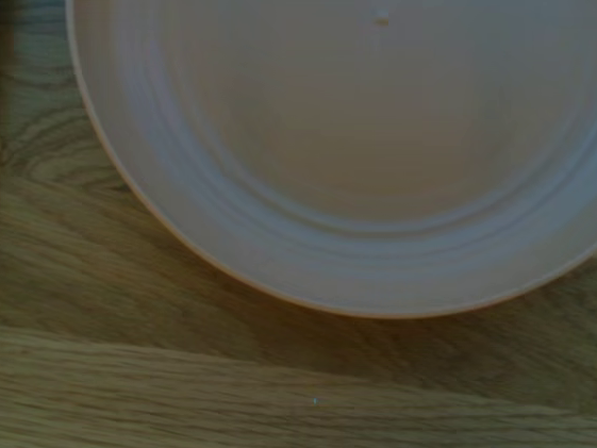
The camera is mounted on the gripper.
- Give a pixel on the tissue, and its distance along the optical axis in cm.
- I don't see any tissue in this image.
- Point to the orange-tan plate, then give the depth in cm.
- column 371, row 133, 21 centimeters
